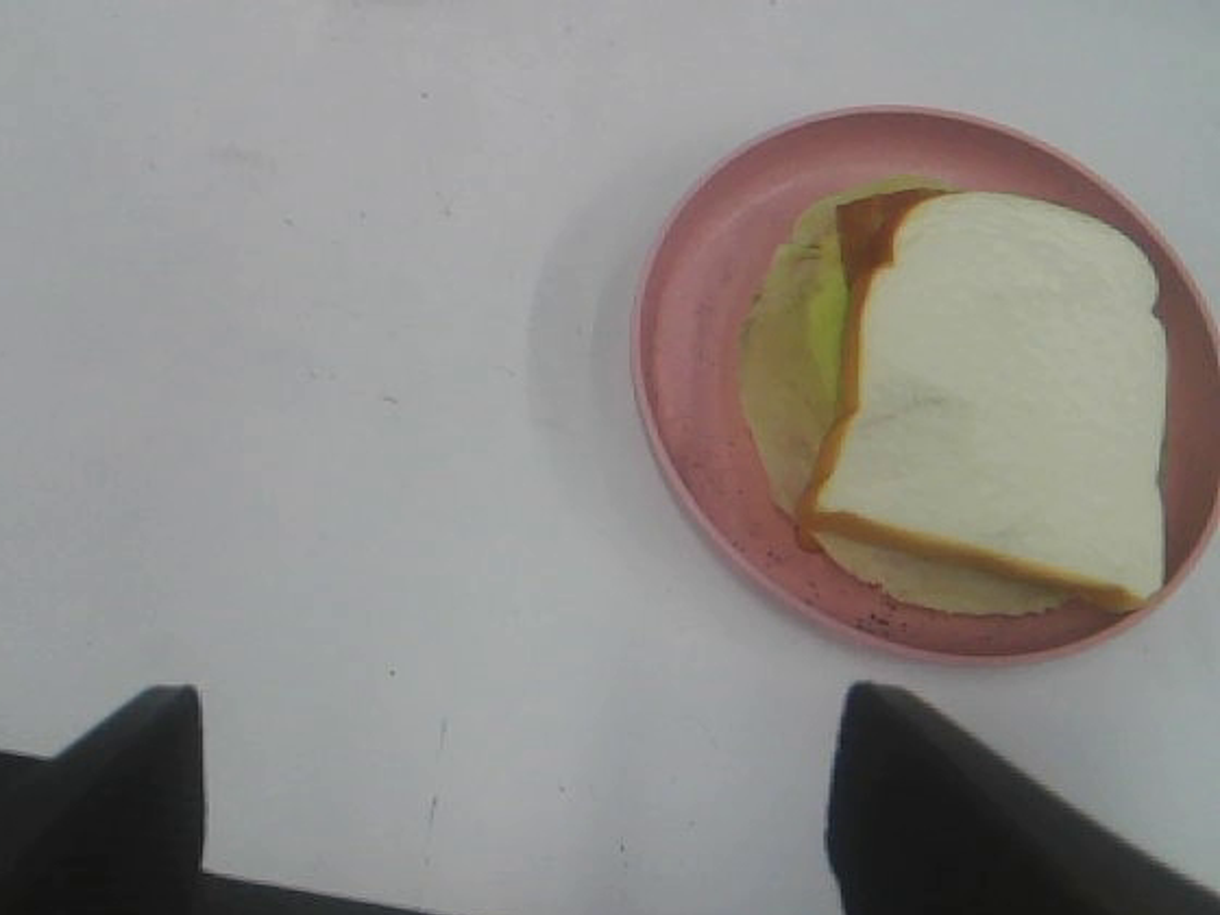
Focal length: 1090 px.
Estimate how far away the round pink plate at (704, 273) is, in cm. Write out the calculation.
True size: about 20.1 cm
Edges: (925, 110), (925, 656)
Apparent size = 656 - 110 = 546 px
Depth = focal length * true size / apparent size = 1090 * 20.1 / 546 = 40.1 cm
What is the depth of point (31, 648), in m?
0.355
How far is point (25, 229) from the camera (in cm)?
40.3
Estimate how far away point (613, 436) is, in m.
0.393
